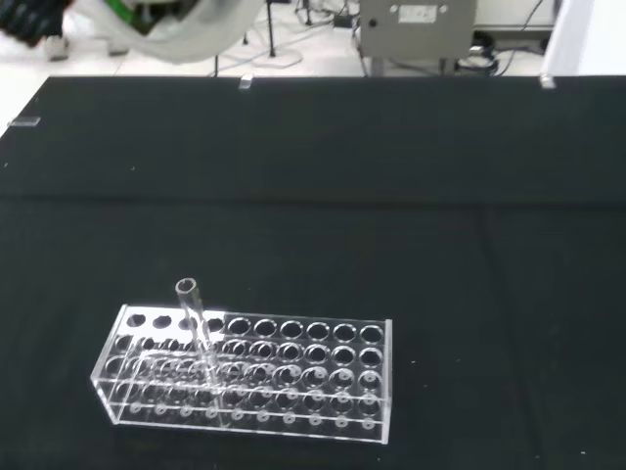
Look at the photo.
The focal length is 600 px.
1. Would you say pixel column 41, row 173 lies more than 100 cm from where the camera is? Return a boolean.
false
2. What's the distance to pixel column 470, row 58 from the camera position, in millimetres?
approximately 2552 mm
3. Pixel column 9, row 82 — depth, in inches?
approximately 99.7 in
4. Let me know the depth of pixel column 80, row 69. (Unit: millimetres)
approximately 2591 mm
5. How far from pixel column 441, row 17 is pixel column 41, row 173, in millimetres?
approximately 1686 mm
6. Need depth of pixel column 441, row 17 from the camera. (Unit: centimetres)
approximately 213.2 cm
